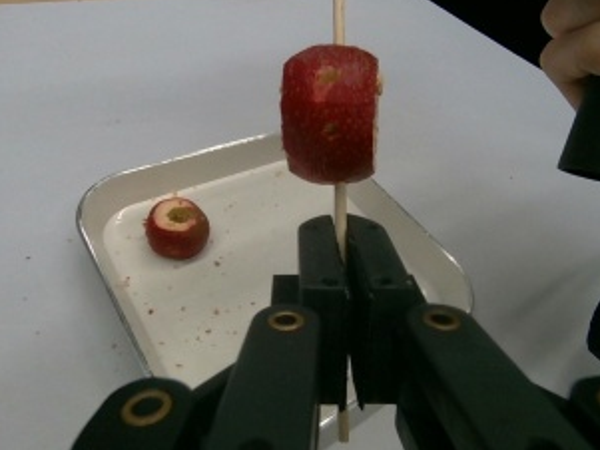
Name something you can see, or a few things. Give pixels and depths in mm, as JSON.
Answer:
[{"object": "tray", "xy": [216, 333], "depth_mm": 183}]

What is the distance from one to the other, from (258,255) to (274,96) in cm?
15.5

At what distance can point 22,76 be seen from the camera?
0.282m

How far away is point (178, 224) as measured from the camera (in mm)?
198

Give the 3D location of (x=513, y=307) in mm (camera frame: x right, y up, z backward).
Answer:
(113, -44, -229)

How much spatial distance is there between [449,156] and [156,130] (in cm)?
20.4

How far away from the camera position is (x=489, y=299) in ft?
0.755

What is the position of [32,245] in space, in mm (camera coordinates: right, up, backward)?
(-124, -10, -198)

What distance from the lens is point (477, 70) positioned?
42.6 cm

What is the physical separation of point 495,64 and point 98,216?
415 millimetres

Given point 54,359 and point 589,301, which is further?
point 589,301

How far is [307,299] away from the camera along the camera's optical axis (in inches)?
3.02

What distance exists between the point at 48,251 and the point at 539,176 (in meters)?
0.320

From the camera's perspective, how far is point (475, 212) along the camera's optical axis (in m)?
0.278

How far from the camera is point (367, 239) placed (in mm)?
90

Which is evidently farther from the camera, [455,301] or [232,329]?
[455,301]

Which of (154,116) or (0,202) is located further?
(154,116)

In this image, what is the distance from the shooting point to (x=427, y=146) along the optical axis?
319 mm
